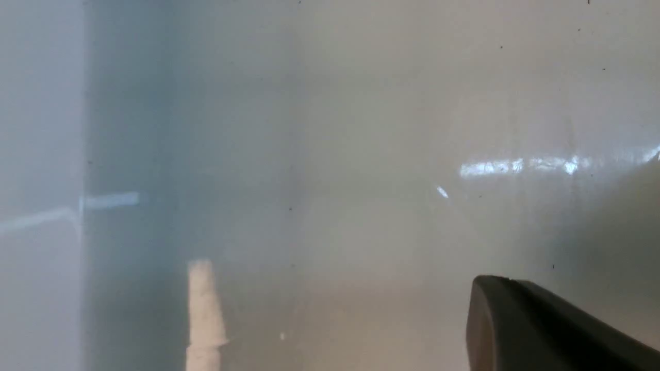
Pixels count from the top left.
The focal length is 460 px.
Operator: What depth would a depth sensor at the camera report for point (285,316)? Use centimetres. Number only.
Robot: 15.8
Operator: Point (192,197) from point (70,331), distance? Use centimetres. Number only.
Robot: 6.3
Operator: Distance of point (462,38) from the lens? Use centimetres. Number only.
Robot: 16.2
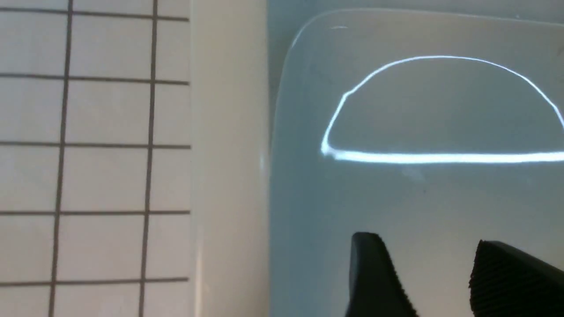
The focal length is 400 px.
Operator: What depth would a depth sensor at the camera report for point (461,143)? Use centimetres. Number only.
Robot: 25.5
Operator: Point (141,229) from point (453,90), distance? Use centimetres. Number only.
Robot: 20.9
Operator: Distance of point (468,109) from the lens? Use centimetres. Number only.
Robot: 25.6
